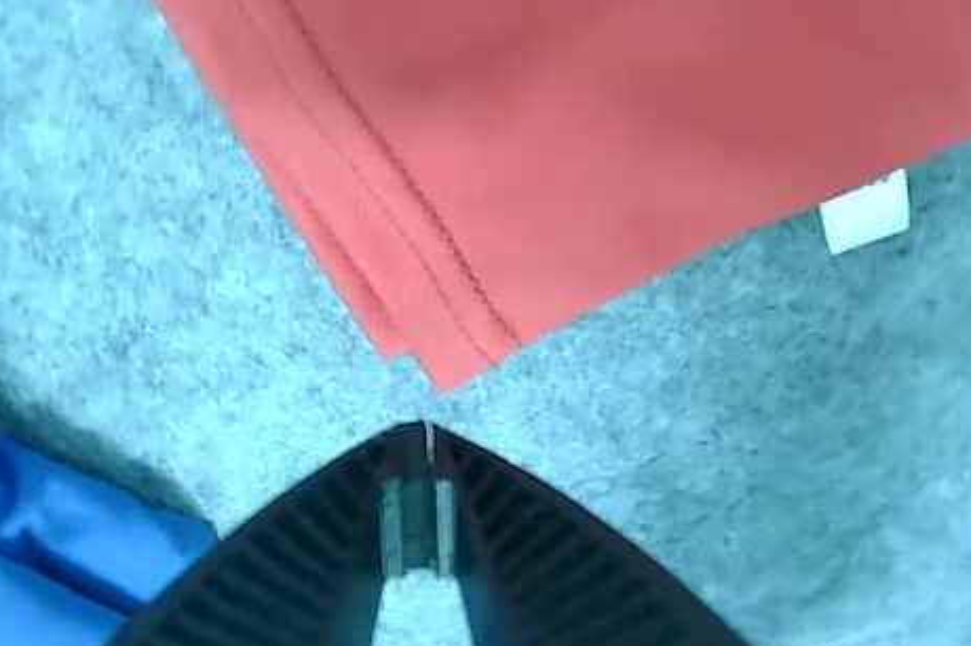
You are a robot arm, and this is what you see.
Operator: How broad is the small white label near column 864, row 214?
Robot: approximately 1.6 centimetres
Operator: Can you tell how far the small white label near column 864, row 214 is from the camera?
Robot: approximately 18.1 centimetres
